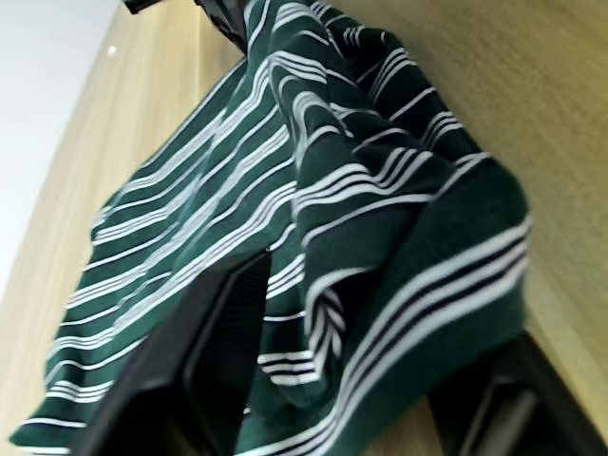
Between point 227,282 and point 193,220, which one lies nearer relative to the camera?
point 227,282

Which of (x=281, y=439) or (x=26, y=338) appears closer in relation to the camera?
(x=281, y=439)

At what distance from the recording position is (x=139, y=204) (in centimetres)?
24.2

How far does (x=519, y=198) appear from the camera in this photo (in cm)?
7.5

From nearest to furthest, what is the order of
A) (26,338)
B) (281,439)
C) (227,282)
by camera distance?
(227,282)
(281,439)
(26,338)

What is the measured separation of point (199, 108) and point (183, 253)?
0.14 m

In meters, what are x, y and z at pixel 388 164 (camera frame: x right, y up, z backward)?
(0.023, 0.024, -0.089)

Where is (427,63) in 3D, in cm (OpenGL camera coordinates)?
(4.9, 7.6, -12.1)

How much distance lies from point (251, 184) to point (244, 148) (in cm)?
3.1

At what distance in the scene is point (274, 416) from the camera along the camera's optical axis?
0.09 meters

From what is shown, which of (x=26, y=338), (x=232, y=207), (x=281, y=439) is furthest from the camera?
(x=26, y=338)

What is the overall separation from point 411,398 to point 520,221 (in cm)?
5.0

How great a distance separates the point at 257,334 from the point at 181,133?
229 mm

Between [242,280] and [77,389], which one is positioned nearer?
[242,280]

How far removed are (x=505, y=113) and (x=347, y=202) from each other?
2.73 inches

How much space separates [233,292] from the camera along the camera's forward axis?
67 mm

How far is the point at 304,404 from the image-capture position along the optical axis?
8.9 cm

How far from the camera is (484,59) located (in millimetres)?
109

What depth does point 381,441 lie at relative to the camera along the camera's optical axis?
7.8 centimetres

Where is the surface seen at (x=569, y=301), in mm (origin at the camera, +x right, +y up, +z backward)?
(65, -15, -73)

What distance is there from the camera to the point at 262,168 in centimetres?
15.5

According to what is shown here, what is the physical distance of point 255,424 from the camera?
9.2cm

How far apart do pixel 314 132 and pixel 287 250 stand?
0.163 ft
